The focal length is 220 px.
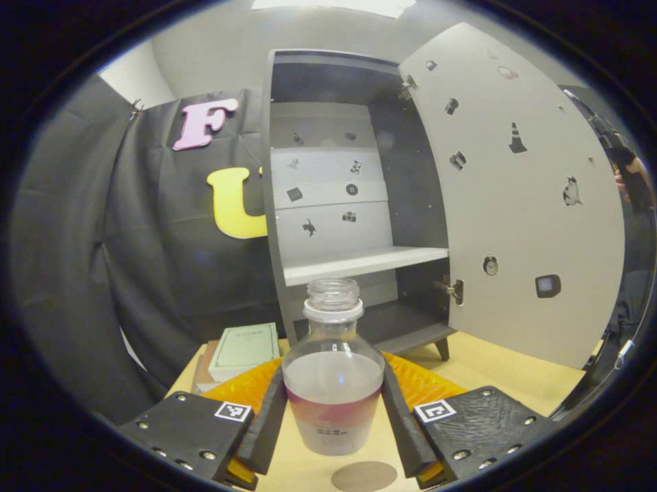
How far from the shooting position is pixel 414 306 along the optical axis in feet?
1.99

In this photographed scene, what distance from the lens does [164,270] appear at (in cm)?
65.6

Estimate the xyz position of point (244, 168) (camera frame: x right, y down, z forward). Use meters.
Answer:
(-0.335, -0.352, 0.775)

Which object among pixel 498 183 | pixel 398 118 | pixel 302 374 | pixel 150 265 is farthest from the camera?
pixel 150 265

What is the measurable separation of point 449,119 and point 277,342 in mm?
745

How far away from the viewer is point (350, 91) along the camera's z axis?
22.41 inches

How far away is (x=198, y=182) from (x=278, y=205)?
412mm

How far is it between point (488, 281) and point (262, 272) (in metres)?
0.72

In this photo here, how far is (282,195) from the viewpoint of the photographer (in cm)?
63.0

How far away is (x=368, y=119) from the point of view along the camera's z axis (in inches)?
27.46

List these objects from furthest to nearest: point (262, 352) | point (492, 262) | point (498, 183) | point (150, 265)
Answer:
point (150, 265) → point (262, 352) → point (492, 262) → point (498, 183)

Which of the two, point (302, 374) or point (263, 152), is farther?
point (263, 152)

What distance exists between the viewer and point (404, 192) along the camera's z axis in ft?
1.95

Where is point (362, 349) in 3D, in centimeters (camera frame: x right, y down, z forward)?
(1.9, 6.5, 10.7)

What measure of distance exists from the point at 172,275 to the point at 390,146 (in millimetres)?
930

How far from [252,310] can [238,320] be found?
7.6cm

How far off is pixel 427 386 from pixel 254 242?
0.78 meters

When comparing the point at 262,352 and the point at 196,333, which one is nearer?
the point at 262,352

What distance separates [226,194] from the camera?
74.9 cm

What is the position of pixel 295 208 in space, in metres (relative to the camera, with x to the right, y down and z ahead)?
(-0.100, -0.127, 0.640)

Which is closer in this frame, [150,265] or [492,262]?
[492,262]

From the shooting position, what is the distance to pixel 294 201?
0.64 metres

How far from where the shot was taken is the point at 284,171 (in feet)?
2.07
